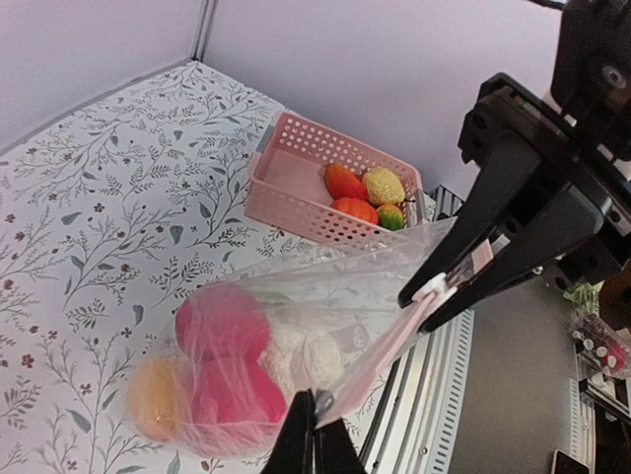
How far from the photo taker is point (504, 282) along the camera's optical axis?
0.106m

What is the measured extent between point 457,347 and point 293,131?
0.477 metres

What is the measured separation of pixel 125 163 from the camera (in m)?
0.482

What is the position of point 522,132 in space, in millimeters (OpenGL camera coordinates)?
(82, 39, -111)

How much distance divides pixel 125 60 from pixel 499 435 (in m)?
1.004

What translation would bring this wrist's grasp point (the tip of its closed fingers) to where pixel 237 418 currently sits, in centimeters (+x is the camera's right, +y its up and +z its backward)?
(-5.0, -7.1, -10.3)

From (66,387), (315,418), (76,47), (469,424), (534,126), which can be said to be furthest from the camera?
(76,47)

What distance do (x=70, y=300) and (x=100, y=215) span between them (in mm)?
135

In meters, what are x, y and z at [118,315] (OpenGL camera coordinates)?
(-0.228, -0.098, -0.344)

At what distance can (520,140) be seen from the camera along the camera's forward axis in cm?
11.1

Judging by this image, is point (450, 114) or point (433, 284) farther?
point (450, 114)

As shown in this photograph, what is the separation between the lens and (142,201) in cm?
45.3

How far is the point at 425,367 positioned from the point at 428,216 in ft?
1.139

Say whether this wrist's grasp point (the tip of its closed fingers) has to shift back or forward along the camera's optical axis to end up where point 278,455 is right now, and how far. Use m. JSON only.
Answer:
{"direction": "back", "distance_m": 0.032}

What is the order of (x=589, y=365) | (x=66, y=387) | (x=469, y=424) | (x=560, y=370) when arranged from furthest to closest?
1. (x=589, y=365)
2. (x=560, y=370)
3. (x=469, y=424)
4. (x=66, y=387)

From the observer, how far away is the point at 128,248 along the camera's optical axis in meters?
0.401

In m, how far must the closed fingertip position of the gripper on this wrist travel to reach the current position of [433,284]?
0.058

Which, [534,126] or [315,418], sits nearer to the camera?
[315,418]

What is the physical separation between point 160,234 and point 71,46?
1.322 feet

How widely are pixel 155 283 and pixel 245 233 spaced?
0.155 metres

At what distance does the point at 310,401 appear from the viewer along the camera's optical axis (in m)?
0.086

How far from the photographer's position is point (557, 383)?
1.733ft

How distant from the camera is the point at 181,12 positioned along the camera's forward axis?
2.117 feet

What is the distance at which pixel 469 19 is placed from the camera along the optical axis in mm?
534

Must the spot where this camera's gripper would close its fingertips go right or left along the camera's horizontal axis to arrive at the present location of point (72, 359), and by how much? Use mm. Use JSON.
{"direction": "left", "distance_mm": 266}

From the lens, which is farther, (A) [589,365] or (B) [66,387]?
(A) [589,365]

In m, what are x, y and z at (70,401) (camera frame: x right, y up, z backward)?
(-0.257, -0.179, -0.262)
